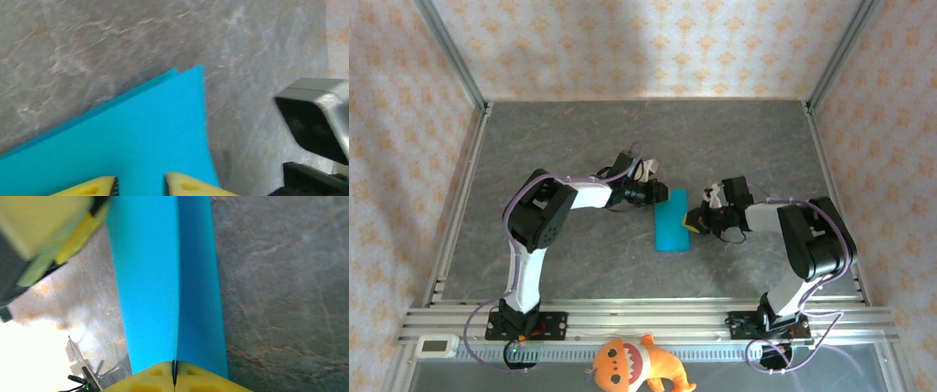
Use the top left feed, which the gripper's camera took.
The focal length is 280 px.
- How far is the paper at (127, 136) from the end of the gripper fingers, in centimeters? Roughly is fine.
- 2 centimeters
